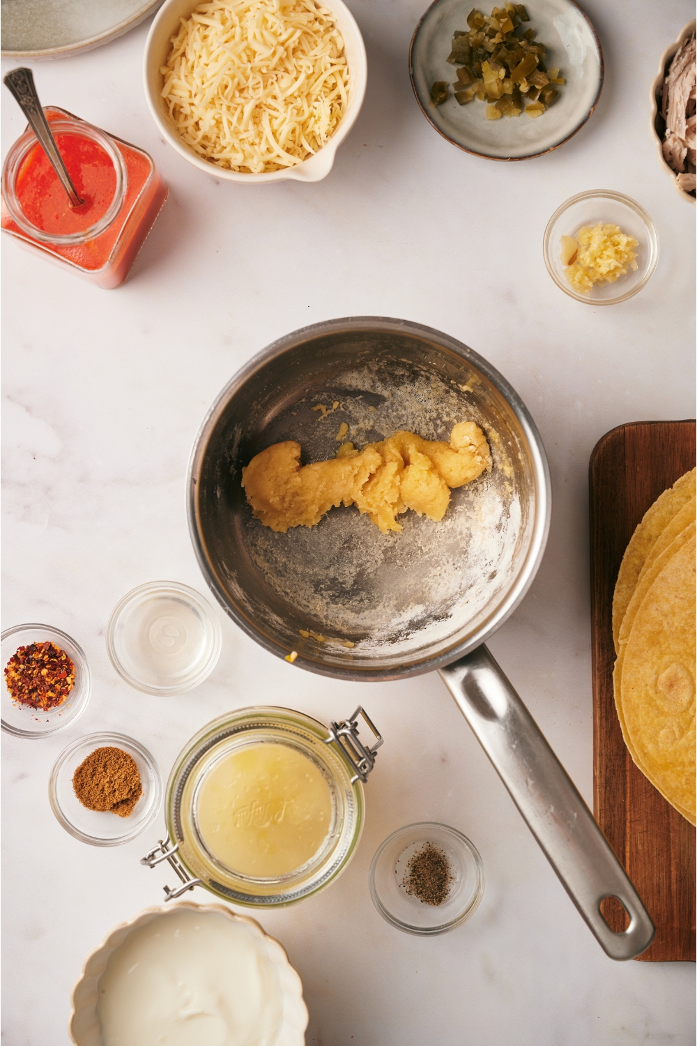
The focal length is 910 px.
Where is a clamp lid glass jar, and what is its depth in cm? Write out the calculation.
Pixel: (265, 805)
Edge pixels: (165, 887), (376, 730)
Apparent size = sqrt((376 - 165)^2 + (887 - 730)^2) = 263 px
Real size ≈ 12.5 cm
Depth = focal length * real size / apparent size = 910 * 12.5 / 263 = 43.3 cm
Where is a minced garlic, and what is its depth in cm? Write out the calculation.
Pixel: (599, 256)
Edge pixels: (565, 275), (632, 236)
Apparent size = sqrt((632 - 565)^2 + (275 - 236)^2) = 78 px
Real size ≈ 3.8 cm
Depth = focal length * real size / apparent size = 910 * 3.8 / 78 = 44.3 cm
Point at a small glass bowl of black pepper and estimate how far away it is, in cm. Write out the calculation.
Pixel: (426, 878)
Edge pixels: (371, 895), (481, 862)
Apparent size = sqrt((481 - 371)^2 + (895 - 862)^2) = 115 px
Real size ≈ 5.8 cm
Depth = focal length * real size / apparent size = 910 * 5.8 / 115 = 45.9 cm
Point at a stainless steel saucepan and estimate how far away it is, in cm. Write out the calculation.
Pixel: (408, 568)
Edge pixels: (277, 343), (632, 955)
Apparent size = sqrt((632 - 277)^2 + (955 - 343)^2) = 708 px
Real size ≈ 34.0 cm
Depth = focal length * real size / apparent size = 910 * 34.0 / 708 = 43.7 cm
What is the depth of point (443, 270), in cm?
46.1
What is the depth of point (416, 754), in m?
0.457
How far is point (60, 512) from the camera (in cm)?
46.1
